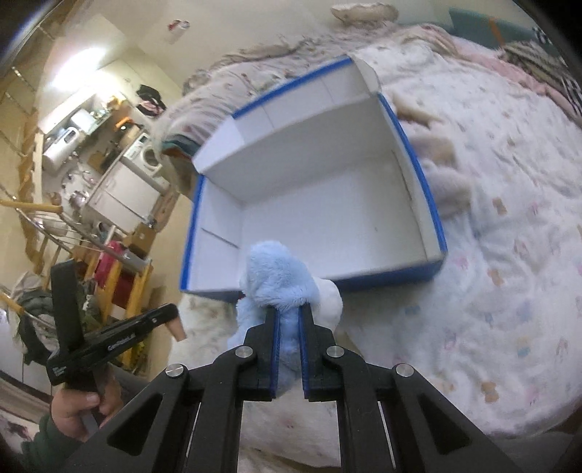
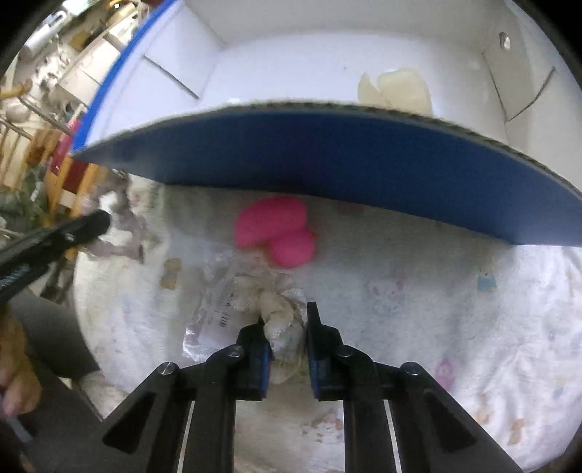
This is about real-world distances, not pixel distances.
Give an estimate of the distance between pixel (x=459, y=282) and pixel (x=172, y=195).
About 25.0cm
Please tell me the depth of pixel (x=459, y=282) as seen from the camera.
About 11.7cm
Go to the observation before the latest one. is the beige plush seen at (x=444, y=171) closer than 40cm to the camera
Yes
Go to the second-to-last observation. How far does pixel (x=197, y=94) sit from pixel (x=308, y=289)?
About 99.8cm
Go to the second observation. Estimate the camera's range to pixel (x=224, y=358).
About 7.4cm
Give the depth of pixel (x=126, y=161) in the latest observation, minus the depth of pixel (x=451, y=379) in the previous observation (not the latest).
-6.7cm
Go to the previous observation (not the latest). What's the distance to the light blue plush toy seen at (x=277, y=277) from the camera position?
About 11.8cm
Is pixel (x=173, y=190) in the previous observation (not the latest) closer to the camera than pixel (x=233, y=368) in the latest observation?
No
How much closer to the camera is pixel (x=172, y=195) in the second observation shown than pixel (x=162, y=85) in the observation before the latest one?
220.3cm
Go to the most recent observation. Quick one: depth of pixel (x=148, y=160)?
About 10.2cm
